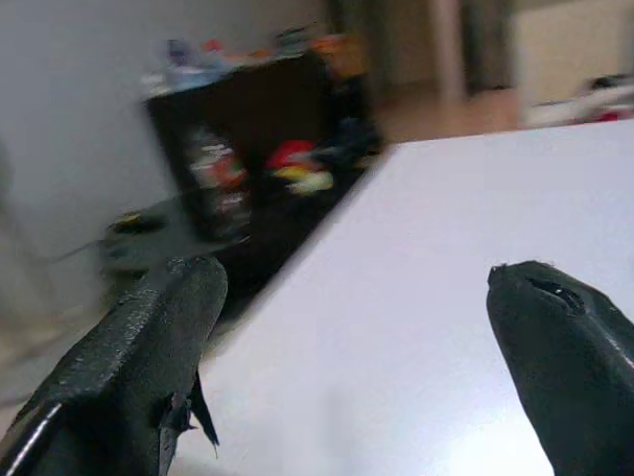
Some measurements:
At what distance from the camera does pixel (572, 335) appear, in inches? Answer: Looks like 2.8 in.
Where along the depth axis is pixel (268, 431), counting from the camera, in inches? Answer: Its depth is about 10.8 in.
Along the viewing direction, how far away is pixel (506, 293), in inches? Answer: Maybe 3.6 in.
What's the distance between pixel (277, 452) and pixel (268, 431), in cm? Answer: 1.8 cm or so.
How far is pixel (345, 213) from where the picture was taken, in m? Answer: The depth is 0.566 m.
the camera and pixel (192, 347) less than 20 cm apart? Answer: yes
